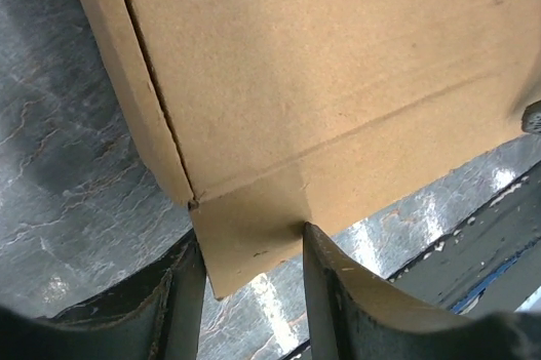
What's the forward offset of the box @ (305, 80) from the fingertips along the tool axis? Use millimetres. A rough figure will do. Leave out the unit.
20
Which way is the box, left or right of the gripper jaws?
right
